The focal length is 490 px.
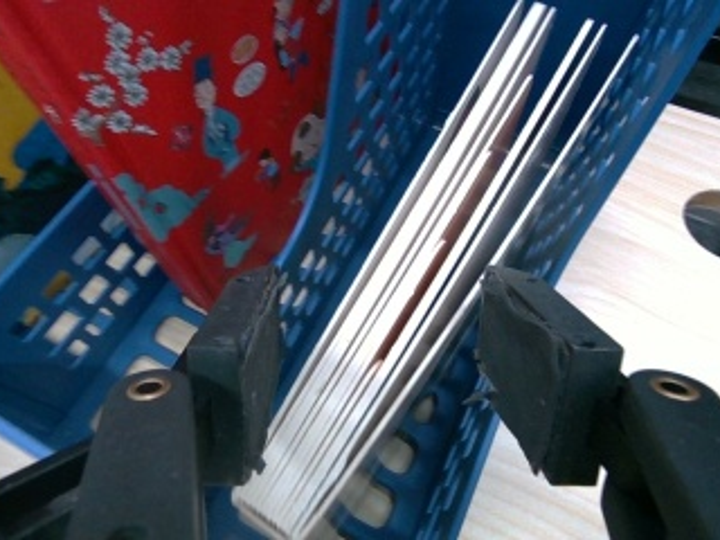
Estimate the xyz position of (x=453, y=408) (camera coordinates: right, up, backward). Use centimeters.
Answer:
(4.3, -6.4, -22.9)

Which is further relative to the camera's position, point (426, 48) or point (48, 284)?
point (426, 48)

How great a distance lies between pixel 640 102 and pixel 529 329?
99 mm

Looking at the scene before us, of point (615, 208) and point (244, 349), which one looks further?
point (615, 208)

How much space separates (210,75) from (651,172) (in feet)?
0.866

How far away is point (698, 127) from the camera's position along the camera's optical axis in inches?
12.57

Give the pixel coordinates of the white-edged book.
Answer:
[437, 271]

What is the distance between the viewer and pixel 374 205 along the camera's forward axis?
0.261 m

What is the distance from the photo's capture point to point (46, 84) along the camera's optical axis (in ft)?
0.411

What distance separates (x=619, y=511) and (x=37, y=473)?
7.6 centimetres

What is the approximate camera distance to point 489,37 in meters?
0.253

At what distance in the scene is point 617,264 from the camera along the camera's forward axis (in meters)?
0.270

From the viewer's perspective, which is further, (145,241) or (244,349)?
(145,241)

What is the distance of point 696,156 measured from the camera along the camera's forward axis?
30.8cm

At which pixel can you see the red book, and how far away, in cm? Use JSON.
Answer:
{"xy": [203, 124], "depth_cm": 17.6}

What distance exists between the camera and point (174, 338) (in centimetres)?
24.5

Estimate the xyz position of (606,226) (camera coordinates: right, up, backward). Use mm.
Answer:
(139, 25, -282)

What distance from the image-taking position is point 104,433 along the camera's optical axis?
5.7 cm

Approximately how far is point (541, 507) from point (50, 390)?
21.8 cm
